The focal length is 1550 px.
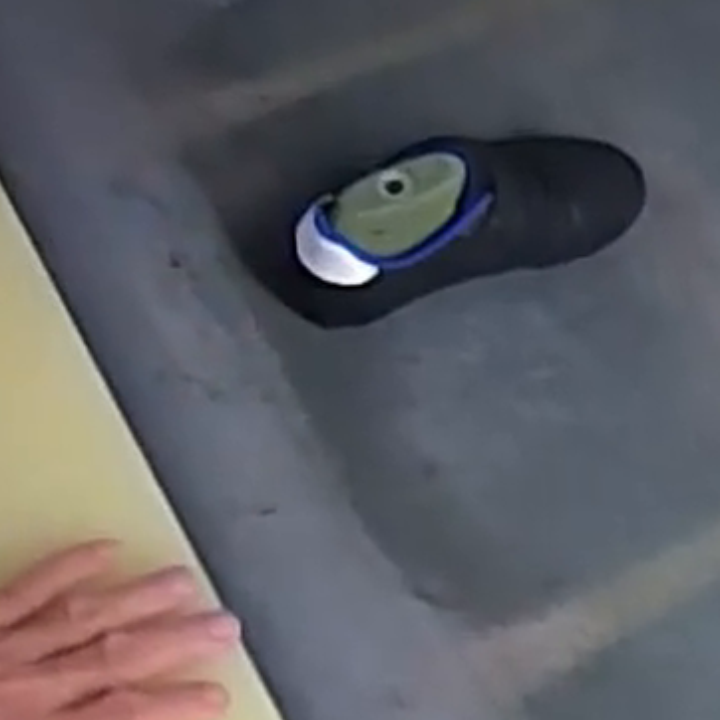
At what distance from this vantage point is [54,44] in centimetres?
85.2

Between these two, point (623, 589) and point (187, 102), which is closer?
point (623, 589)

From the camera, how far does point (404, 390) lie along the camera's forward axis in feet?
2.663

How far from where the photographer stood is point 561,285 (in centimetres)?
86.1

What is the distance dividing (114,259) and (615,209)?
287 millimetres

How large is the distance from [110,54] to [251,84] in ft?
0.277

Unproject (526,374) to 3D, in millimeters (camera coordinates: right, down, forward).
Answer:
(86, 7, 831)

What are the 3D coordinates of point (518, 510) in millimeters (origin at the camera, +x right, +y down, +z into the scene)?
(77, 73, 786)

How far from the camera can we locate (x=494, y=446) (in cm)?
80.4

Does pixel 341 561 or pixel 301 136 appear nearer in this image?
pixel 341 561

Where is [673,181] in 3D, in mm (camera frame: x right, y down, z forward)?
(180, -104, 912)

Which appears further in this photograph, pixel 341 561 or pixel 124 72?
pixel 124 72

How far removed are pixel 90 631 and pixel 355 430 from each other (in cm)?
21.3

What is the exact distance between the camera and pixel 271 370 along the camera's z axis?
2.618 ft

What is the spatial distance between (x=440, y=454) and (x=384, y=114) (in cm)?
21.5

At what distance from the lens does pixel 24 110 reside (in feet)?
2.681

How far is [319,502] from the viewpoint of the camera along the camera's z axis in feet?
2.517

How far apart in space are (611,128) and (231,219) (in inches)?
9.42

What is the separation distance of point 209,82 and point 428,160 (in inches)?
6.53

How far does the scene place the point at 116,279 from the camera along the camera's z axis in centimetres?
79.0

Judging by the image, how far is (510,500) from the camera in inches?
31.03
